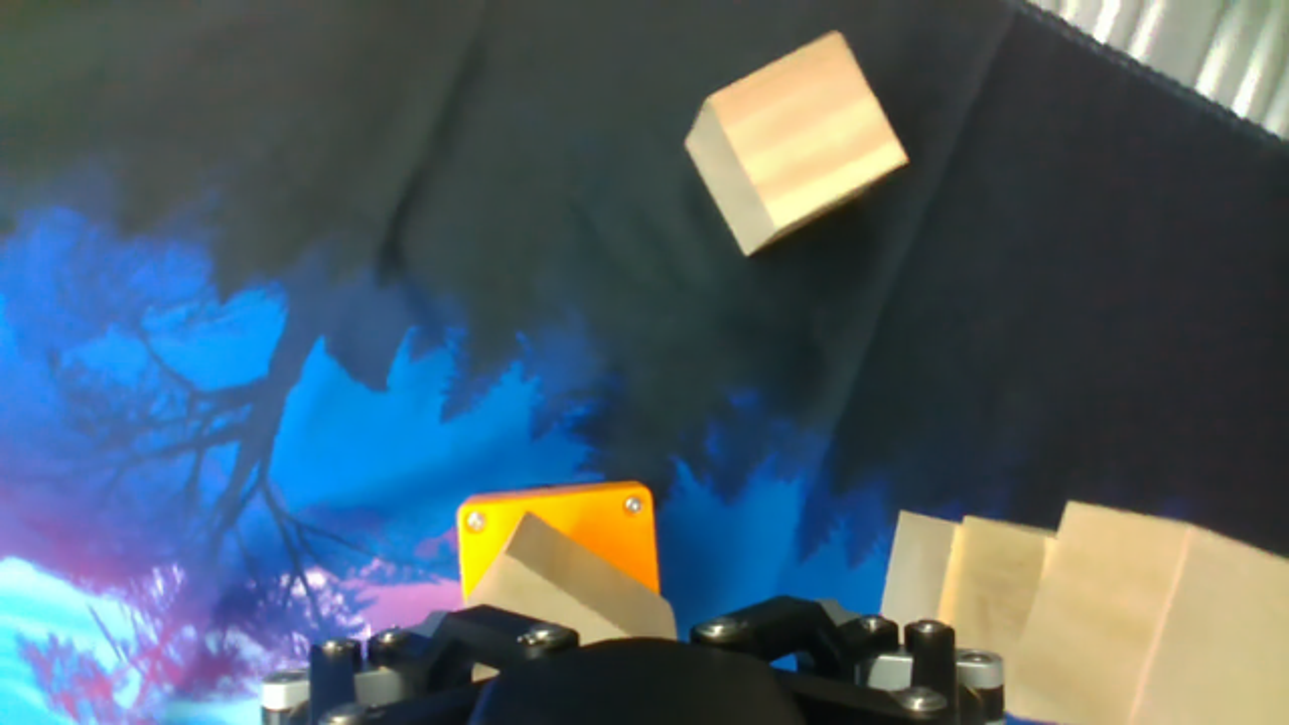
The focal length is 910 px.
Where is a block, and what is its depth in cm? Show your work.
Pixel: (794, 143)
Edge pixels: (707, 187), (875, 97)
Span in the image = sqrt((875 - 707)^2 + (187 - 97)^2) = 191 px
Actual span ≈ 8.1 cm
Distance from the camera = focal length * actual span / span in the image = 910 * 8.1 / 191 = 38.6 cm
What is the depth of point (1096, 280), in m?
0.433
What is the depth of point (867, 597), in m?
0.411
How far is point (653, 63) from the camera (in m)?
0.416
